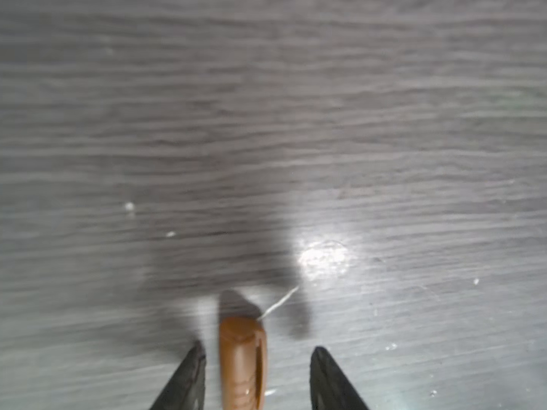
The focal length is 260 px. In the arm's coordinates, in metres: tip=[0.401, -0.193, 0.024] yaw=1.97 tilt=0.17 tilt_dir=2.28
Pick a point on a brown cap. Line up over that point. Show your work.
Brown cap: pixel (239, 380)
Where the gripper would land: (253, 364)
Error right in the image: about -0.006 m
Error up in the image: about 0.001 m
Image right, in the arm's axes = (cos(yaw), sin(yaw)) = (cos(1.97), sin(1.97)) = (-0.389, 0.921)
Image up, in the arm's axes = (-sin(yaw), cos(yaw)) = (-0.921, -0.389)
Move = error right * image right + error up * image up = -0.006 * (-0.389, 0.921) + 0.001 * (-0.921, -0.389) = (0.001, -0.006) m
Goal = tip + move = (0.401, -0.193) + (0.001, -0.006) = (0.402, -0.199) m
Length of the move = sqrt(0.001^2 + (-0.006)^2) = 0.006 m
Lined up already (within 0.02 m)? 0.006 < 0.02, so yes
